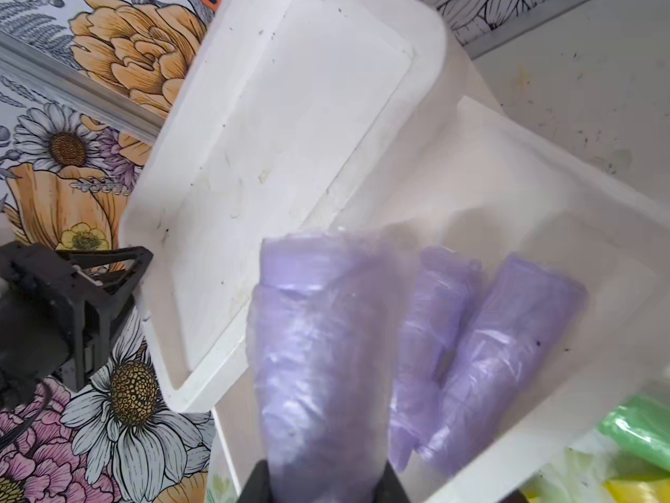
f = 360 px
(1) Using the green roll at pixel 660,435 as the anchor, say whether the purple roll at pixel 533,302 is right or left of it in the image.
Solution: Left
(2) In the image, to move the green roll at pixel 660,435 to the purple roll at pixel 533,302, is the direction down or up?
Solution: Up
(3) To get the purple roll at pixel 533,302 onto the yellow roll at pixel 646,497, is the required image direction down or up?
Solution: Down
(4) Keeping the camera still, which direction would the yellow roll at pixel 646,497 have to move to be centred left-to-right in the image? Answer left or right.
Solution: Left
